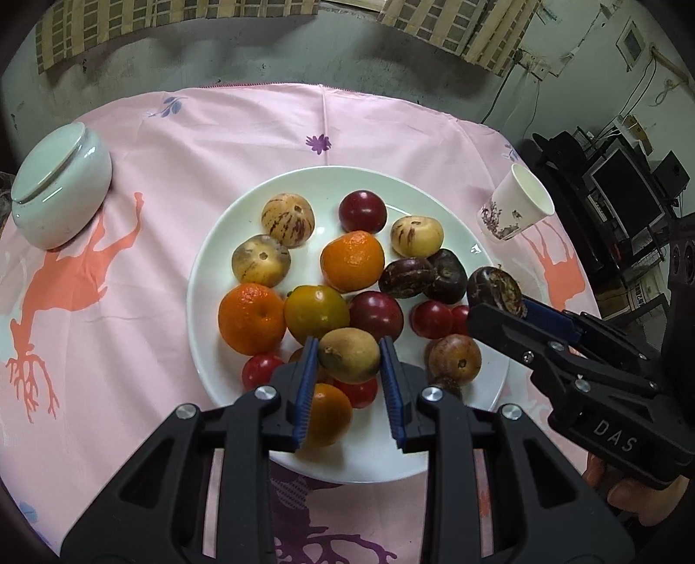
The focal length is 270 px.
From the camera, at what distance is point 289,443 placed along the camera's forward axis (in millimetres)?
65

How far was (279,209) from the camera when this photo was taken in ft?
0.617

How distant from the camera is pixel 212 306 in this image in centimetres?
16.3

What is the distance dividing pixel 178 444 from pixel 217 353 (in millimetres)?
107

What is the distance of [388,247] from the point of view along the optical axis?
24.3cm

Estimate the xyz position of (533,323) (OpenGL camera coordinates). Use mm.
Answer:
(113, -29, -132)

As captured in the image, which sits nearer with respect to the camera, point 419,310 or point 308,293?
point 308,293

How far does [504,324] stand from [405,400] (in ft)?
0.214

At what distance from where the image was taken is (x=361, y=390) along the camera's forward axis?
156 mm

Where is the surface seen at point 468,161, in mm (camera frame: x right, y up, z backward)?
(184, 175, -352)

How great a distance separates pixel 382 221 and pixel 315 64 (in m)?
0.766

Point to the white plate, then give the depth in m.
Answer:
(209, 278), 0.166 m

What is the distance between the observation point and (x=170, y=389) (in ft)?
0.472

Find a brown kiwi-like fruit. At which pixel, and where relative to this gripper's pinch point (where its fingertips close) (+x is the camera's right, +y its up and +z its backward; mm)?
(349, 355), offset (1, 1, 21)

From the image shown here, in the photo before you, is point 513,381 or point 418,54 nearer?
point 513,381

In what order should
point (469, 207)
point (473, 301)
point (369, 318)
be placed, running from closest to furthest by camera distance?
point (473, 301)
point (369, 318)
point (469, 207)

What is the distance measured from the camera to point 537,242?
0.315 meters

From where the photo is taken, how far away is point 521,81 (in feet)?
2.288
